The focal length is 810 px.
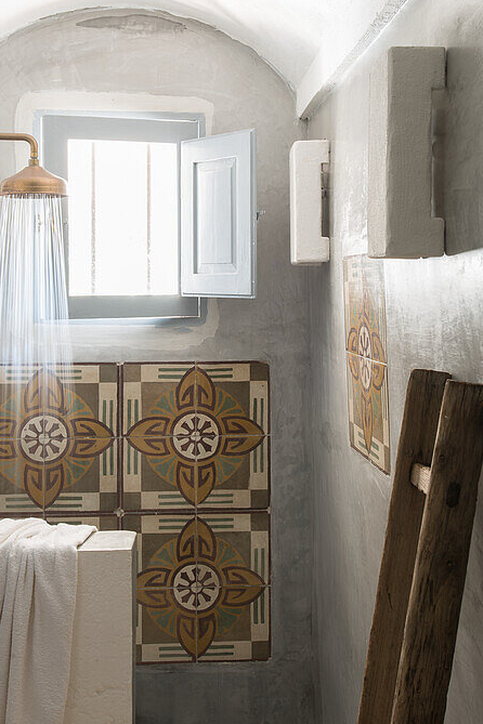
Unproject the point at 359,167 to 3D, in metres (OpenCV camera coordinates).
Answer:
(0.33, -0.55, 2.27)

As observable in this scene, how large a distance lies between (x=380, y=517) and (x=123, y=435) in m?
1.29

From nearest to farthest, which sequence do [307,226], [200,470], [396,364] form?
[396,364], [307,226], [200,470]

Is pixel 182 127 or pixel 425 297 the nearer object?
pixel 425 297

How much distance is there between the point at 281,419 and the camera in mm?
3242

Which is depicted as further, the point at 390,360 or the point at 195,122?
the point at 195,122

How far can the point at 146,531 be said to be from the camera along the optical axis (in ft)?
10.5

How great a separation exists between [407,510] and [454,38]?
0.91 metres

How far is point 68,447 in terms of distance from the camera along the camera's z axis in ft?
10.4

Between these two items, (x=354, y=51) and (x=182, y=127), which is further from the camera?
(x=182, y=127)

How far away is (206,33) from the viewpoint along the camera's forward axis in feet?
10.3

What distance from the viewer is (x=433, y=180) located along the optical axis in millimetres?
1549

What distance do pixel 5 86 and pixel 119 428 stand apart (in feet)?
4.64

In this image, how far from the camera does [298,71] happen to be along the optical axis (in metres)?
2.96

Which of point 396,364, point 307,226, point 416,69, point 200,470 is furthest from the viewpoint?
point 200,470

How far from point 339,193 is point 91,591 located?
4.53 ft

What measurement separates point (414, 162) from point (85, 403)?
196 centimetres

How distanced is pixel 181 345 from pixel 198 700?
1.37 metres

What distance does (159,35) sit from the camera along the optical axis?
313 cm

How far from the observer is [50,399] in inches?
124

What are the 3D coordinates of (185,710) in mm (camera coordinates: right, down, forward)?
(-216, 1330, 3259)

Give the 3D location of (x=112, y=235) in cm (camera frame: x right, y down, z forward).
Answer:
(-52, -51, 322)

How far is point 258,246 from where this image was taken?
3226 mm
